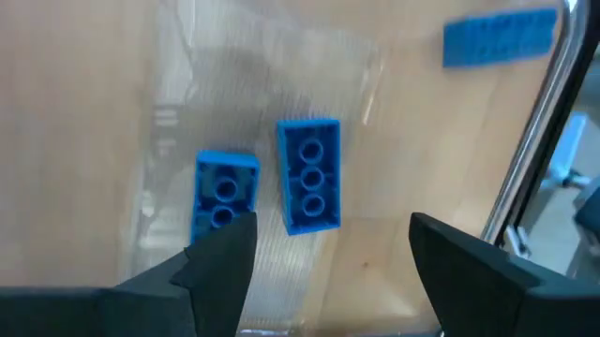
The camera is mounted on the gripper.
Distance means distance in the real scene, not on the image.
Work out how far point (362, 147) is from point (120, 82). 6.0 in.
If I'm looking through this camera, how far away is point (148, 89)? 6.3 in.
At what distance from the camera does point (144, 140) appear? 6.5 in.
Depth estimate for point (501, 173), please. 10.7 in.
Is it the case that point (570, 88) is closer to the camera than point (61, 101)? No.
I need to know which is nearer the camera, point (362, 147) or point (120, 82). Point (120, 82).
